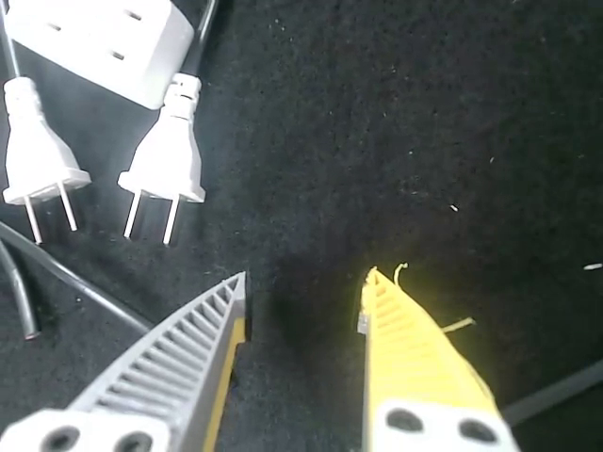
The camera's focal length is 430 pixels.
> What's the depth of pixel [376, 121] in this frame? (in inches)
Depth: 5.0 in.
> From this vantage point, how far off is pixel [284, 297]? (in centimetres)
I'd estimate 13.2 cm.
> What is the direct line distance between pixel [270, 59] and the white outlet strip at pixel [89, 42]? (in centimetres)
Looks like 5.2 cm.
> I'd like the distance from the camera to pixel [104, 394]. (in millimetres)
74 mm or so.
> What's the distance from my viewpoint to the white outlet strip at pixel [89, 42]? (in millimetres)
About 122 mm.
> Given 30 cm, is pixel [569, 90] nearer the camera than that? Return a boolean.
True
